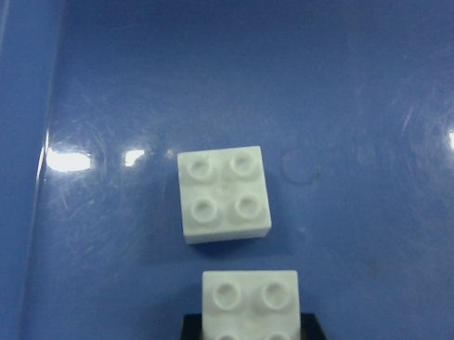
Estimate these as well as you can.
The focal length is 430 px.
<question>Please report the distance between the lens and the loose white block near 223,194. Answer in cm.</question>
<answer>About 15.6 cm from the camera.</answer>
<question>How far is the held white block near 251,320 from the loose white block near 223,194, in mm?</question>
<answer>Approximately 45 mm.</answer>
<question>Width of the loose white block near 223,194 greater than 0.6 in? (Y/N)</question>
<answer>Y</answer>
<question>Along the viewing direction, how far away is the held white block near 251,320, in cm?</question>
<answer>It's 13.7 cm away.</answer>
